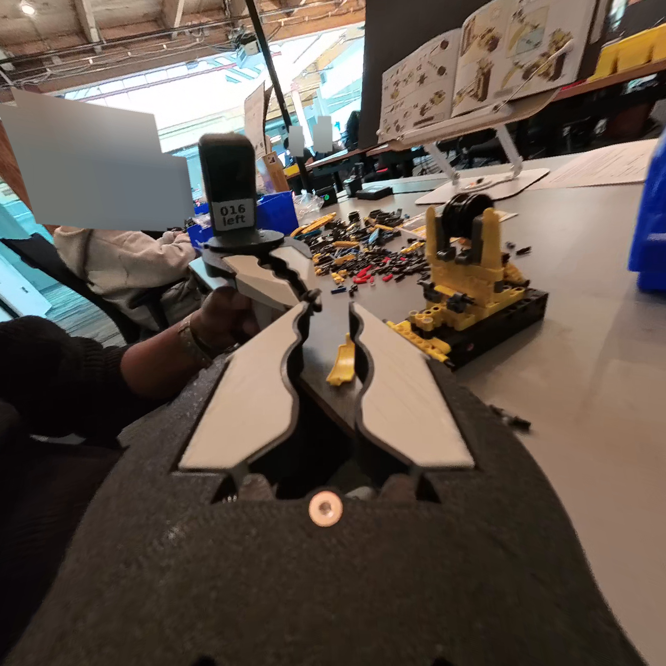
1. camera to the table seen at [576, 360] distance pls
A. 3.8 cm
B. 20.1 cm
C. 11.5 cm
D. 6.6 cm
B.
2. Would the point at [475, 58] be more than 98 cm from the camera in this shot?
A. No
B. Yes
A.
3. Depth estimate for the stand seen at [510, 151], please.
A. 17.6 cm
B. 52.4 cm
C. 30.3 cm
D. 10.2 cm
B.
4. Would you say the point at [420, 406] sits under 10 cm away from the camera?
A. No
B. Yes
B.
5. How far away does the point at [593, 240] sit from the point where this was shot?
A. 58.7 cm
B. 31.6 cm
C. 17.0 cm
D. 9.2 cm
B.
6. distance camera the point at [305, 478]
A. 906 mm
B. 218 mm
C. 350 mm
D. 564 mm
B.
